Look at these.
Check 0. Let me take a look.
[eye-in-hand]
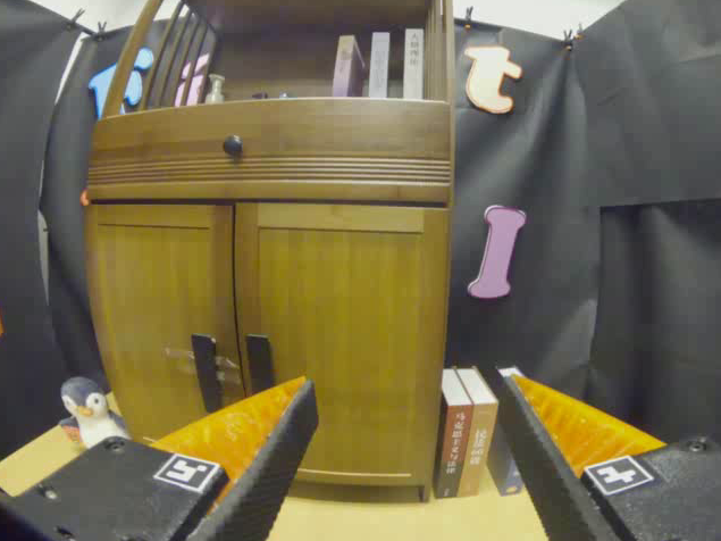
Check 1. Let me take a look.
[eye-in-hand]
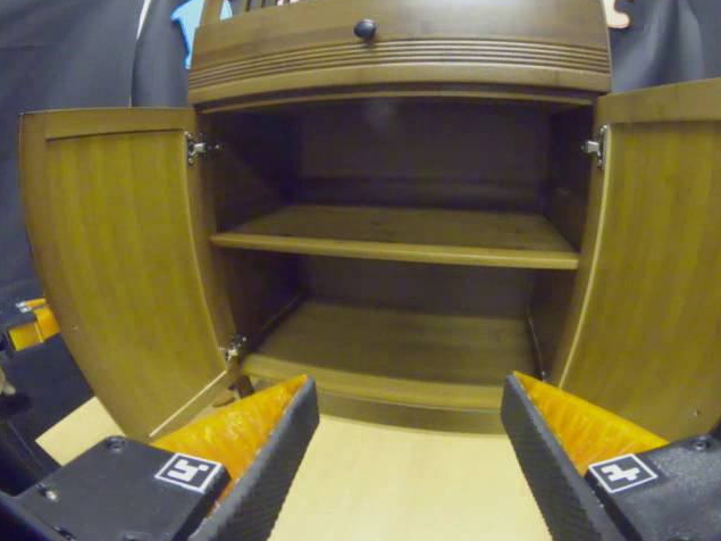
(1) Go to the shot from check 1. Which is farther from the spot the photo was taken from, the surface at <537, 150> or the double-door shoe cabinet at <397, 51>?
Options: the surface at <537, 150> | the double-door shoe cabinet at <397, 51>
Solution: the surface at <537, 150>
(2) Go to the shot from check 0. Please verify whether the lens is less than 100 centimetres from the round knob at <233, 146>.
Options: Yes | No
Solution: Yes
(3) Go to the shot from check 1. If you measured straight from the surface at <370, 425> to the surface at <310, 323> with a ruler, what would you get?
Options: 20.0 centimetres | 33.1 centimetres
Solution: 33.1 centimetres
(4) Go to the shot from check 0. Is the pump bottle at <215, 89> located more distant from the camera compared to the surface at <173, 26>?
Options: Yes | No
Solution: Yes
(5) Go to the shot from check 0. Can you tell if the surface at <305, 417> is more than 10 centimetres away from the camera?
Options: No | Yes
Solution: Yes
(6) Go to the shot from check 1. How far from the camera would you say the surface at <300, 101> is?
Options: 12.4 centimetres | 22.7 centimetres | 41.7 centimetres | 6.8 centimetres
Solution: 41.7 centimetres
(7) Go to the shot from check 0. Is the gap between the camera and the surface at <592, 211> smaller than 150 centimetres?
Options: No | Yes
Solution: Yes
